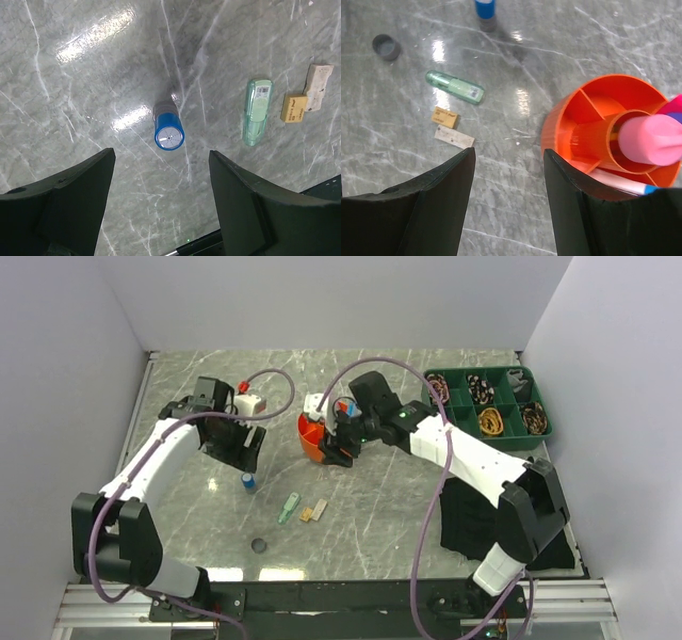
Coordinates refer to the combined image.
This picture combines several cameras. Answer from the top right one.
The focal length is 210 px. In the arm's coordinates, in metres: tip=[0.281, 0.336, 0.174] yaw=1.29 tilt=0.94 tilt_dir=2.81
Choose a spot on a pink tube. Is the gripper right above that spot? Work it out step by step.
Pink tube: at (652, 139)
Spot straight below the gripper: (504, 146)
Error right in the image ≈ 0.113 m
Error up in the image ≈ 0.010 m
Image right, in the arm's axes = (cos(yaw), sin(yaw)) = (cos(1.29), sin(1.29)) = (0.277, 0.961)
Image up, in the arm's axes = (-sin(yaw), cos(yaw)) = (-0.961, 0.277)
Move = error right × image right + error up × image up = 0.113 × (0.277, 0.961) + 0.010 × (-0.961, 0.277) = (0.022, 0.111) m
Goal = tip + move = (0.281, 0.336) + (0.022, 0.111) = (0.303, 0.447) m
Distance to move = √(0.022² + 0.111²) = 0.113 m
Lined up (within 0.02 m)? 0.113 ≥ 0.02, so no
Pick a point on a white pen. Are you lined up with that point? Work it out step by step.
White pen: at (617, 182)
Spot straight below the gripper: (504, 146)
Error right in the image ≈ 0.125 m
Error up in the image ≈ -0.038 m
Image right, in the arm's axes = (cos(yaw), sin(yaw)) = (cos(1.29), sin(1.29)) = (0.277, 0.961)
Image up, in the arm's axes = (-sin(yaw), cos(yaw)) = (-0.961, 0.277)
Move = error right × image right + error up × image up = 0.125 × (0.277, 0.961) + (-0.038) × (-0.961, 0.277) = (0.071, 0.110) m
Goal = tip + move = (0.281, 0.336) + (0.071, 0.110) = (0.352, 0.446) m
Distance to move = √(0.071² + 0.110²) = 0.131 m
Lined up (within 0.02 m)? 0.131 ≥ 0.02, so no
